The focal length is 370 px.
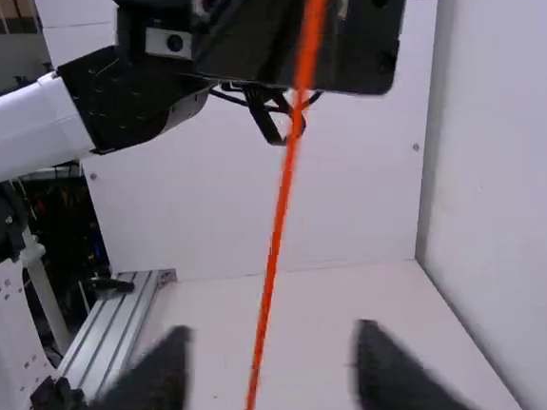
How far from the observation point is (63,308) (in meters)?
1.786

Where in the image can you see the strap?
(285,184)

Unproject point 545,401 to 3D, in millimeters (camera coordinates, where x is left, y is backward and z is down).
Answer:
(-415, -565, 301)

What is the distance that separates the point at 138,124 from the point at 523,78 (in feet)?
1.925

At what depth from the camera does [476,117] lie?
687mm

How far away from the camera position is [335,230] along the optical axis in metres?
0.926

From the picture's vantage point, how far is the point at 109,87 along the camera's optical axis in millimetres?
214

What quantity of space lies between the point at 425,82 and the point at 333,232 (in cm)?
39.7

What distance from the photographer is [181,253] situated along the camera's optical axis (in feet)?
3.038

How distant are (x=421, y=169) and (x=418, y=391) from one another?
0.886 metres

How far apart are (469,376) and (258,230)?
1.705ft

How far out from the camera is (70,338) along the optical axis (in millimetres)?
1312

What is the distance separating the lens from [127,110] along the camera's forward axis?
0.217 meters

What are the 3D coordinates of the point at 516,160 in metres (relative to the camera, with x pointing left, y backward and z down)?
(-0.386, -0.590, -0.071)

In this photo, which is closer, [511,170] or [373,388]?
[373,388]

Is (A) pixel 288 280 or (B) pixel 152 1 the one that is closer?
(B) pixel 152 1

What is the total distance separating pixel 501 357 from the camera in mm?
665

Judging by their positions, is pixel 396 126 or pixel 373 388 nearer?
pixel 373 388
